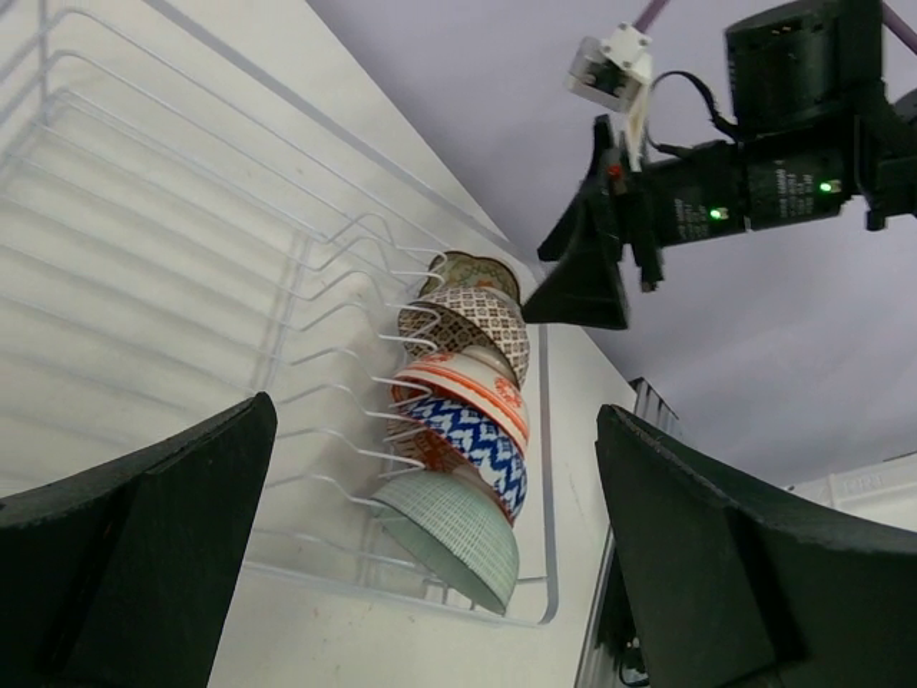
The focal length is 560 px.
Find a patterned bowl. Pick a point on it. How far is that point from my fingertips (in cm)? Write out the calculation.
Where the fingertips would meet: pixel (434, 414), depth ≈ 14.9 cm
Patterned bowl: pixel (440, 519), depth ≈ 32.0 cm
Ahead = object depth - fingertip depth = 32.0 - 14.9 = 17.1 cm
Right of the fingertips ≈ -0.3 cm
Down from the fingertips ≈ 8.1 cm
Straight-line distance = sqrt(ahead^2 + right^2 + down^2) = sqrt(17.1^2 + (-0.3)^2 + 8.1^2) = 18.9 cm
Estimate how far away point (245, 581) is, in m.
0.348
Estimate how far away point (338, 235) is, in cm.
51.9
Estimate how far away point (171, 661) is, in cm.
9.7
